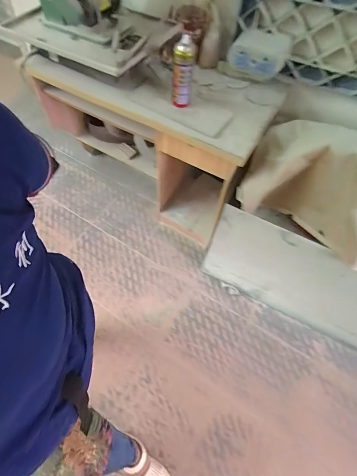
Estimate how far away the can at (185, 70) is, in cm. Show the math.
Edges: (186, 32), (179, 108)
Real size ≈ 24.2 cm
Apparent size = √((186 - 179)² + (108 - 32)²) = 76 px
Focal length ≈ 290 px
Distance from the camera = focal length × real size / apparent size = 290 × 24.2 / 76 = 92.3 cm
